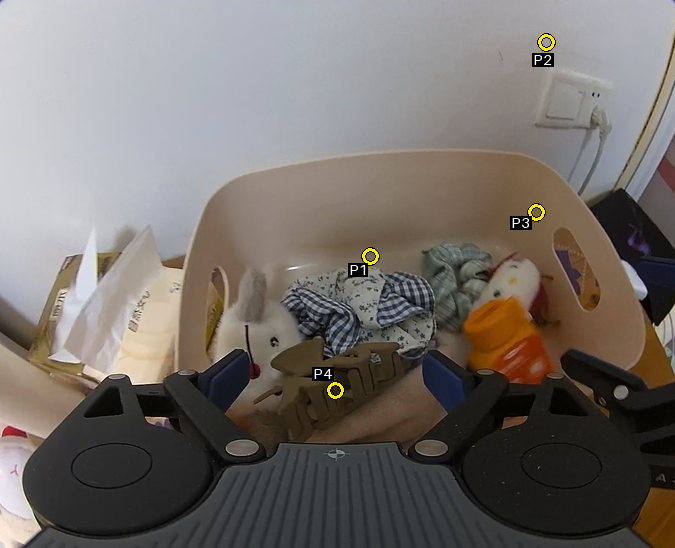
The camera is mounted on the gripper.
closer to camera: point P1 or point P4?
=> point P4
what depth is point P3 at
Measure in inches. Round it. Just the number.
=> 10
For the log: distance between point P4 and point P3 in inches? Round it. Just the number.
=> 10
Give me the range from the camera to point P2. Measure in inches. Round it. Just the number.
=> 9
